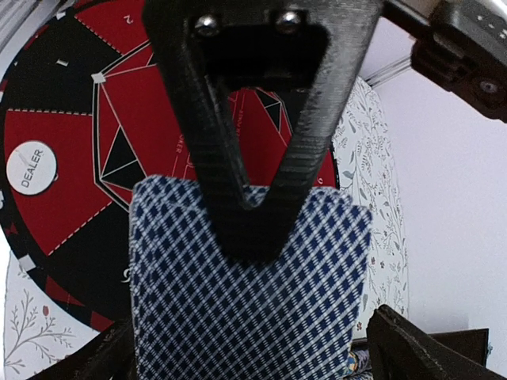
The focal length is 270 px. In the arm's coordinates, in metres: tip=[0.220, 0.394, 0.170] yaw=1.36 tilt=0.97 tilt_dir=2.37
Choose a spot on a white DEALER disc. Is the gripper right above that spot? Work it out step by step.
White DEALER disc: pixel (32, 161)
Where the gripper would land: (258, 326)
Offset right in the picture ≈ -0.118 m
Offset up in the picture ≈ 0.101 m
Picture right, in the arm's axes = (cos(yaw), sin(yaw)) = (cos(1.36), sin(1.36)) = (0.209, 0.978)
Picture up, in the arm's axes = (-sin(yaw), cos(yaw)) = (-0.978, 0.209)
Move = offset right × picture right + offset up × picture up = -0.118 × (0.209, 0.978) + 0.101 × (-0.978, 0.209) = (-0.123, -0.094) m
New position = tip + move = (0.220, 0.394) + (-0.123, -0.094) = (0.097, 0.300) m
Distance to move = √((-0.123)² + (-0.094)²) = 0.155 m
Lined up (within 0.02 m)? 0.155 ≥ 0.02, so no
